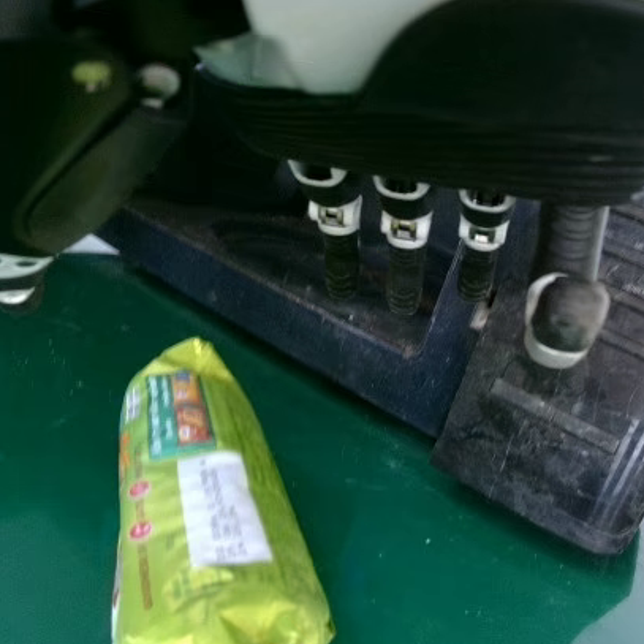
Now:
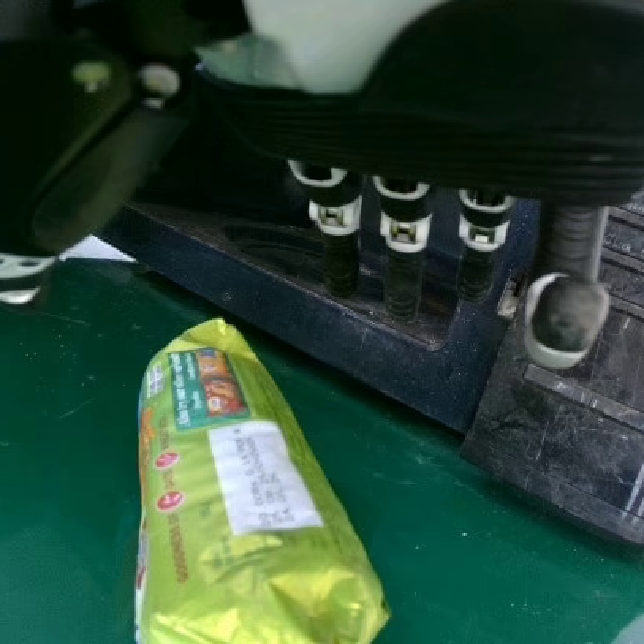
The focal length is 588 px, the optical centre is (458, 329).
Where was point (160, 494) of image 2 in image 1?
[132, 523]
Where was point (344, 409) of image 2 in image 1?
[322, 411]
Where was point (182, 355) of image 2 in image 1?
[159, 379]
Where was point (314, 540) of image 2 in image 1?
[262, 574]
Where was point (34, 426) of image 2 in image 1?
[25, 438]
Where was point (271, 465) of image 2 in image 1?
[231, 499]
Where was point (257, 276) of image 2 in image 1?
[241, 278]
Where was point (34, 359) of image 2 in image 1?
[25, 368]
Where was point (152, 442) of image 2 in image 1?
[128, 469]
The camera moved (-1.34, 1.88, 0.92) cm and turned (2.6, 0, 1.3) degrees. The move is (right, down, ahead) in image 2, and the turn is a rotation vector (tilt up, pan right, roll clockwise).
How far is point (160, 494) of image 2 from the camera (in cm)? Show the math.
Same point in image 1: (132, 523)
Lens distortion: too large to triangulate
Estimated depth: about 11.1 cm
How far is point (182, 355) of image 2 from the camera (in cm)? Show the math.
Same point in image 1: (159, 379)
Lens distortion: too large to triangulate
Estimated depth: about 16.3 cm
